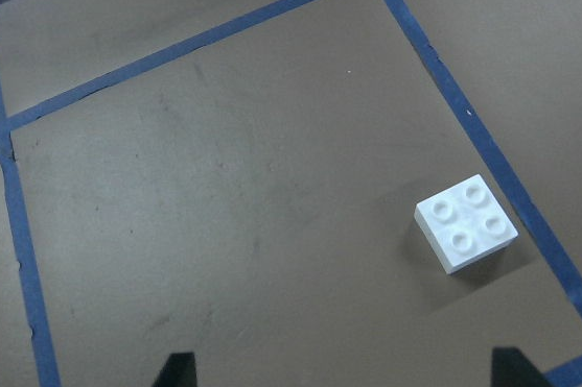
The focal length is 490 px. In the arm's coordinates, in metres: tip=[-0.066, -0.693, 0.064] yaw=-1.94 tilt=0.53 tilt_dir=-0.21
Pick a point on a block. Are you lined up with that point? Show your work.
Block: pixel (464, 223)
Spot straight below the gripper: (346, 371)
Offset right in the image: about 0.054 m
Offset up in the image: about 0.057 m
Image right, in the arm's axes = (cos(yaw), sin(yaw)) = (cos(-1.94), sin(-1.94)) = (-0.361, -0.933)
Image up, in the arm's axes = (-sin(yaw), cos(yaw)) = (0.933, -0.361)
Move = offset right * image right + offset up * image up = 0.054 * (-0.361, -0.933) + 0.057 * (0.933, -0.361) = (0.034, -0.071) m
Goal = tip + move = (-0.066, -0.693) + (0.034, -0.071) = (-0.032, -0.764) m
Distance to move = sqrt(0.034^2 + (-0.071)^2) = 0.079 m
Lined up (within 0.02 m)? 0.079 >= 0.02, so no
